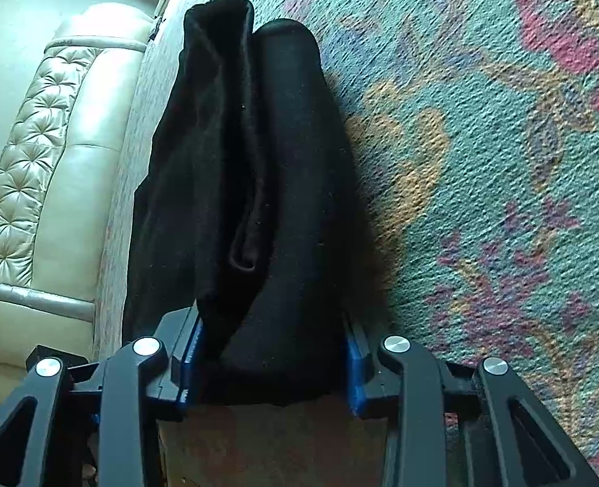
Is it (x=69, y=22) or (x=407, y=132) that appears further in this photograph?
(x=69, y=22)

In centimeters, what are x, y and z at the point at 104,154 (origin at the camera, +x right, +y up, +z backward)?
(-77.5, 33.7, -113.5)

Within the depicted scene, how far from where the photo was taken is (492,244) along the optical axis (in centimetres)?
11.0

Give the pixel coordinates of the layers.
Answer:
(240, 152)

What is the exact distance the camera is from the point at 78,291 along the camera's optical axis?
3.276 feet

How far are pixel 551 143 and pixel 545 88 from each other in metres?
0.022

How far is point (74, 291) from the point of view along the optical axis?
39.04 inches

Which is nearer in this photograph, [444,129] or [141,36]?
[444,129]

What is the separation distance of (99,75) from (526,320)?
5.509 ft

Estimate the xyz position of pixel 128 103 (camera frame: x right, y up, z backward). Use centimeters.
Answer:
(-73.4, 58.6, -121.2)

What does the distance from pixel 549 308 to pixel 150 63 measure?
4.635 ft

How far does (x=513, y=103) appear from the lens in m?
0.102

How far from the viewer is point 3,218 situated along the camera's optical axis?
935 mm

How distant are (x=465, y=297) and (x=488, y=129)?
6.6 cm

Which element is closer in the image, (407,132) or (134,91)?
(407,132)

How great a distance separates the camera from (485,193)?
4.47 inches

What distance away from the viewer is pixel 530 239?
3.85 inches

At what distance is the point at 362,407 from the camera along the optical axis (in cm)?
7.7
